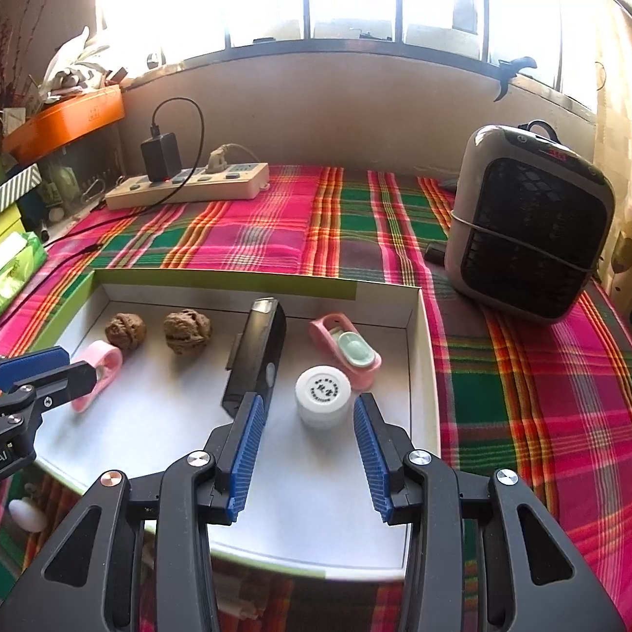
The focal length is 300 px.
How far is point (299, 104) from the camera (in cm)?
38.2
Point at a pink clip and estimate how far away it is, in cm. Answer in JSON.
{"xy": [360, 374], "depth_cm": 14.3}
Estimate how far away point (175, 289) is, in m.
0.195
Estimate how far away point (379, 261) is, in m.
0.239
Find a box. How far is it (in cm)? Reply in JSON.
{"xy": [308, 518], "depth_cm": 11.5}
